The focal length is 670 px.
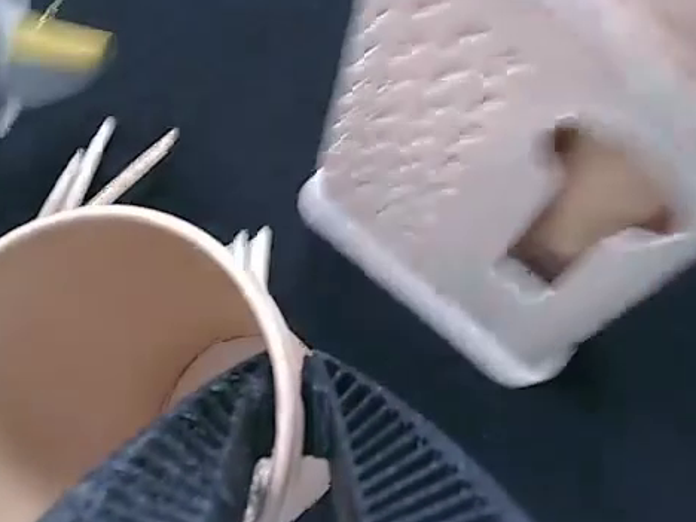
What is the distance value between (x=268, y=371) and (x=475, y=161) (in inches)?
5.39

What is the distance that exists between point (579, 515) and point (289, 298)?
0.487 feet

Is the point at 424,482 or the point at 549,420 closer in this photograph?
the point at 424,482

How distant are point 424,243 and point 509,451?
0.093 metres

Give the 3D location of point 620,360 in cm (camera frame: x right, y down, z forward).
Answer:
(12.5, 4.6, 30.6)

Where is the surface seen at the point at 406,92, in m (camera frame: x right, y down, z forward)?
(0.020, -0.058, 0.234)

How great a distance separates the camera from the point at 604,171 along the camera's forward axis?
8.16 inches

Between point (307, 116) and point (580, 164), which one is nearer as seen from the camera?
point (580, 164)

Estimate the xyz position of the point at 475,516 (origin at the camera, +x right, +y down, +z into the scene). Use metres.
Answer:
(0.017, 0.034, 0.087)

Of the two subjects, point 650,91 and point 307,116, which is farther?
point 307,116

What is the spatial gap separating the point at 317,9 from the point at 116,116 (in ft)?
0.409

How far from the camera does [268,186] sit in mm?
311

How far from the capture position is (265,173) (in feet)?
1.027

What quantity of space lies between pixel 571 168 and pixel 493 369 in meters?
0.109

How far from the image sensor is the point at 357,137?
26.7cm

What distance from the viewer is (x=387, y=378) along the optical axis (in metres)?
0.280

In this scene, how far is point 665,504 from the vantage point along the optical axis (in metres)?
0.278

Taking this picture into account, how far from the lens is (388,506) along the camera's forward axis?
0.090m

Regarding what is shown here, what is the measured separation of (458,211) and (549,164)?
0.163 ft

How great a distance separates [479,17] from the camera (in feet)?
0.638

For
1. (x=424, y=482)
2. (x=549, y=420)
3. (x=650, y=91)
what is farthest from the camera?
(x=549, y=420)

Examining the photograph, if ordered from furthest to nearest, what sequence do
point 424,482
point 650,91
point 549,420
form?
point 549,420, point 650,91, point 424,482

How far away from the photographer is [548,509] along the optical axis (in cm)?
26.8
